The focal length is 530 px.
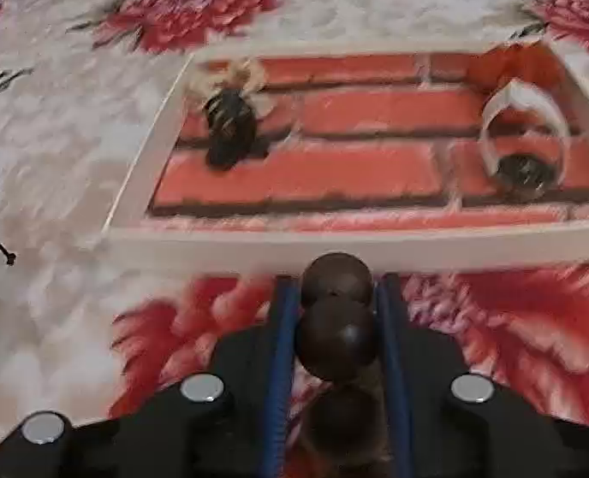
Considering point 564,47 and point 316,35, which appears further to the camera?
point 316,35

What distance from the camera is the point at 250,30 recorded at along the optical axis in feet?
1.904

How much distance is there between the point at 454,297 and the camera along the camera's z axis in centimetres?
28.0

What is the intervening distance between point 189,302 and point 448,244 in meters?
0.145

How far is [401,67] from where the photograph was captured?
17.61 inches

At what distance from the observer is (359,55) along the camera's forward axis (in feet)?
1.455

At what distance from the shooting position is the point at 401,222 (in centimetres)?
32.1

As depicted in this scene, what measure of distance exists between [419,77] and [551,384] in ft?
1.005

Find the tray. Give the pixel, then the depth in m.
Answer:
[383,248], 0.277 m

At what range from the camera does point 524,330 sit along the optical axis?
0.844ft

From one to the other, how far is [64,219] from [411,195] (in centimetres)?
24.1

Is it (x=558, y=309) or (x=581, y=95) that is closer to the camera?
(x=558, y=309)

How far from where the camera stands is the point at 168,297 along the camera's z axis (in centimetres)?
29.6

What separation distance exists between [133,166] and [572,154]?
31.2cm

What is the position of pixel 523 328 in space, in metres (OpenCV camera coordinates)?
(0.119, 0.051, 0.258)

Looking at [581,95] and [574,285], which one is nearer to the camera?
[574,285]

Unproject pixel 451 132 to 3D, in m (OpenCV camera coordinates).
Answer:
(0.119, -0.080, 0.383)

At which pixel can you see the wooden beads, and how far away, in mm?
(338, 339), 106 mm

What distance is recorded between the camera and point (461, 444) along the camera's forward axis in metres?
0.071
